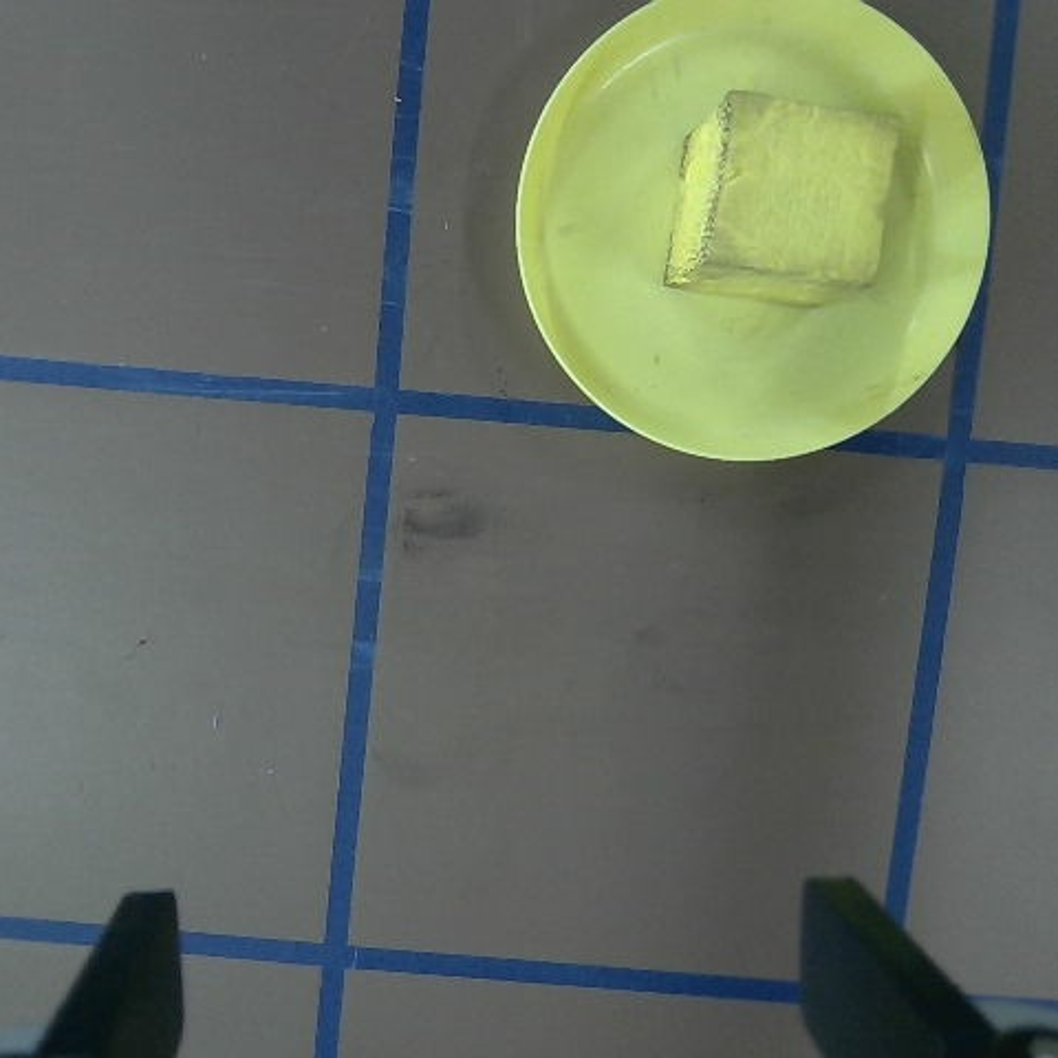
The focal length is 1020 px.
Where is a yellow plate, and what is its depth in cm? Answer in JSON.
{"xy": [622, 289], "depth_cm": 41.2}
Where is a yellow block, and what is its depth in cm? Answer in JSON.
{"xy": [787, 199], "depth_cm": 35.2}
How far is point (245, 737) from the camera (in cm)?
43.1
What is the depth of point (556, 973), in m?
0.44
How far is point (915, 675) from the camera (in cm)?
42.9
